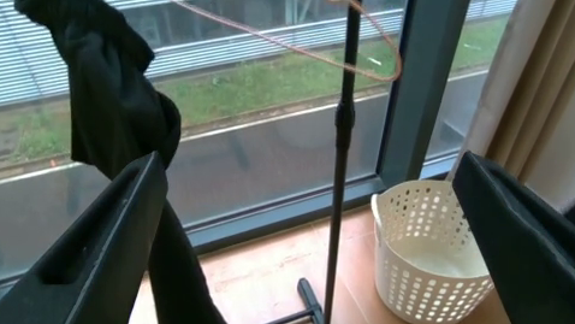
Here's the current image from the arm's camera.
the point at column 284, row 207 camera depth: 52 inches.
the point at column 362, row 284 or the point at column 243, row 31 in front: The point at column 243, row 31.
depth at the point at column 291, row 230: 52 inches.
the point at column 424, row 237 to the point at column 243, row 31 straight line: 30 inches.
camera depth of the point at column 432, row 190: 44 inches.
